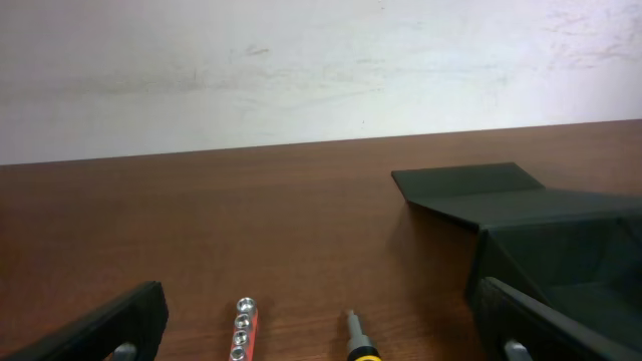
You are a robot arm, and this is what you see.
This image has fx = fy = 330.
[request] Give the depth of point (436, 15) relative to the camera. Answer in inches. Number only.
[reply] 21.9
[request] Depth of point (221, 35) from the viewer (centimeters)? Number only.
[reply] 53.3
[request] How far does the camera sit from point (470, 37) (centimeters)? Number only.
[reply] 57.8
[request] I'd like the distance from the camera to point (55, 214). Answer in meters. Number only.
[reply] 0.440
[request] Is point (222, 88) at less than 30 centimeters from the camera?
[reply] no
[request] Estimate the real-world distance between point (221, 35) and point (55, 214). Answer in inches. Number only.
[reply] 14.1
